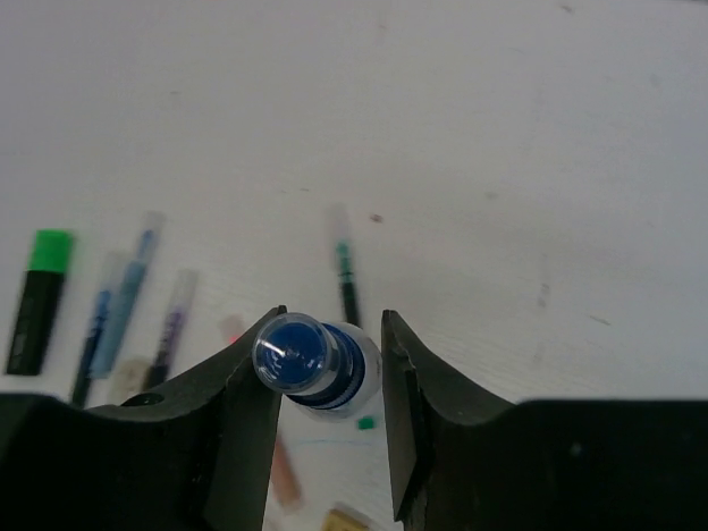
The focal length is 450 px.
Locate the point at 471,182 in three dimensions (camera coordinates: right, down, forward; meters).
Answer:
(0.076, -0.054, 0.289)

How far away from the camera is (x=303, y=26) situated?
14.34 inches

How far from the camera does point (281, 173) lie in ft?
1.053

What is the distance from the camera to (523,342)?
0.822ft

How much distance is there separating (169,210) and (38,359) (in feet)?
0.445

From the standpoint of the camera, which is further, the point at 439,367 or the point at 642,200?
the point at 642,200

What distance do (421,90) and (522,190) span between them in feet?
0.346

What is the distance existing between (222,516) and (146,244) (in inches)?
11.21

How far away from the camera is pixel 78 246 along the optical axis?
0.336 m

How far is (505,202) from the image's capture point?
280 millimetres

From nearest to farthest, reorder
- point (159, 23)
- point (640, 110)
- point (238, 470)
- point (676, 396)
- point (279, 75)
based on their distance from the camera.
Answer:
point (238, 470), point (676, 396), point (640, 110), point (279, 75), point (159, 23)

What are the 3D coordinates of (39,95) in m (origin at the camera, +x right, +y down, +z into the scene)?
(-0.287, -0.155, 0.402)

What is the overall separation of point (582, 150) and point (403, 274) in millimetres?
139

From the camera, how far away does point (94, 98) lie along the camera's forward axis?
38.6cm

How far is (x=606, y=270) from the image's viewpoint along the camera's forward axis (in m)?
0.254

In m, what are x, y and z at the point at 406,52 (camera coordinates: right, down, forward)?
(0.040, -0.160, 0.334)

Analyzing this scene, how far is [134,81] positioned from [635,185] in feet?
1.297

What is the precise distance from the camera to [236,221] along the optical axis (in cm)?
31.5

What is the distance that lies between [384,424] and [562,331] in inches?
4.47

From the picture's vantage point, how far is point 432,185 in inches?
11.58

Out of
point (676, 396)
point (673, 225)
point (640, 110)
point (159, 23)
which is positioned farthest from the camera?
point (159, 23)

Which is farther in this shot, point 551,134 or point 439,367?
point 551,134

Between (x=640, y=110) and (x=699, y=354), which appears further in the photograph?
(x=640, y=110)
